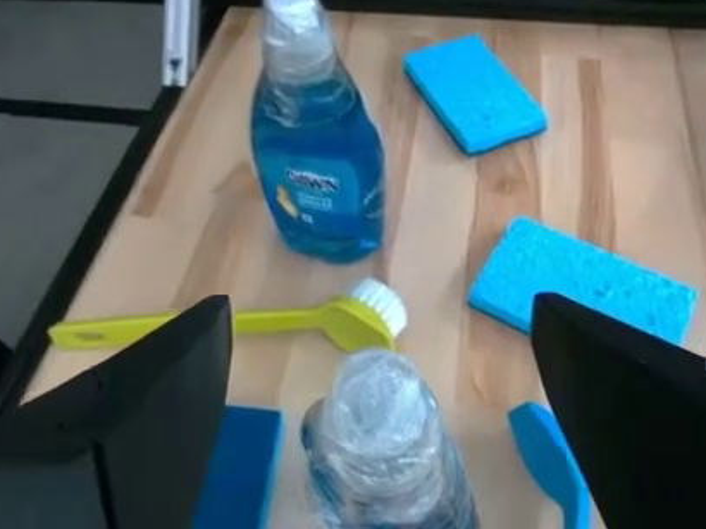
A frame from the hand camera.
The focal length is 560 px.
[request] How should I move — left/right, up/down — so the gripper aims at the blue-liquid bottle at [317, 147] in cm? Use a full sentence.
[reply] The gripper is lined up with the blue-liquid bottle at [317, 147] once it moves 2.3cm left and 0.0cm up.
[request] What left-right shift would put the TCP in line with the blue rectangular sponge at [543, 261] in cm? Use a full sentence.
[reply] For the fingers to line up with the blue rectangular sponge at [543, 261], the hand should shift 10.2cm right.
[request] In gripper-forward terms, how far away is the blue rectangular sponge at [543, 261] from the tips in cm? Use a full sentence.
[reply] The forward offset of the blue rectangular sponge at [543, 261] from the gripper's fingertips along the gripper's pointing direction is 19.4cm.
[request] Approach-axis distance from fingertips to the blue-liquid bottle at [317, 147], please. Use cm. Use a full sentence.
[reply] In the gripper's forward direction, the gap from the tips to the blue-liquid bottle at [317, 147] measures 16.6cm.
